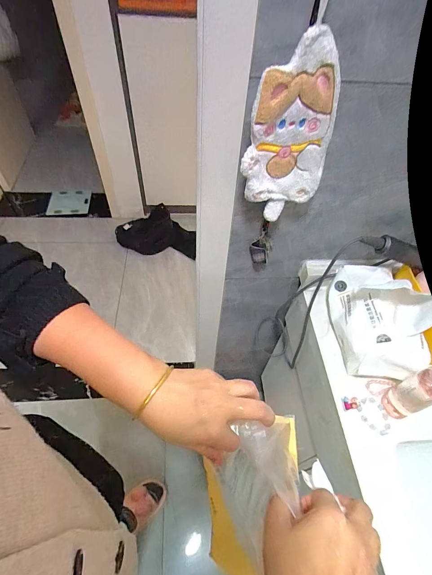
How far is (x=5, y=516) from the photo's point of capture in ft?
0.490

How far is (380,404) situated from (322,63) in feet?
1.777

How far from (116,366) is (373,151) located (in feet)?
1.611

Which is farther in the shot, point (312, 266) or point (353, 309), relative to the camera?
point (312, 266)

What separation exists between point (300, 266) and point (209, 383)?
1.522ft

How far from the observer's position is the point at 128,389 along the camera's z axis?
286 mm

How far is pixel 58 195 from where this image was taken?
219.5 cm

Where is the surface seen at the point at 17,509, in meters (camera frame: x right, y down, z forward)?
(-0.101, 0.114, 0.156)

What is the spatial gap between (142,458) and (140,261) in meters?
1.070

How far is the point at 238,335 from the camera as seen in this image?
92.2cm

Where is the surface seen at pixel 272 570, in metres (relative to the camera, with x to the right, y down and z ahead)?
(0.042, 0.209, 0.225)

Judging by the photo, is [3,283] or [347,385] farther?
[347,385]

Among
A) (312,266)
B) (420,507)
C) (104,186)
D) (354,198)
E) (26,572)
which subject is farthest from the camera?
(104,186)

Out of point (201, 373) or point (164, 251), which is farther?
point (164, 251)

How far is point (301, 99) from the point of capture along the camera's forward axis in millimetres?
384

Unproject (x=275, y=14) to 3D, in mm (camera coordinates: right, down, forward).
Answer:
(65, -298, 331)

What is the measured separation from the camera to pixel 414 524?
0.764 metres

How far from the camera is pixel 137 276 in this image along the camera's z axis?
170.0 cm

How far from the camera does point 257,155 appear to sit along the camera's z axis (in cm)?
43.1

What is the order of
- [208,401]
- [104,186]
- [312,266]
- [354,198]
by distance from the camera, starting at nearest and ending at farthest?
[208,401], [354,198], [312,266], [104,186]

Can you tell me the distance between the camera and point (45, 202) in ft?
7.297

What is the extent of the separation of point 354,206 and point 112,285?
1.364 meters

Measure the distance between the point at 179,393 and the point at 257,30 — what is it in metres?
0.397
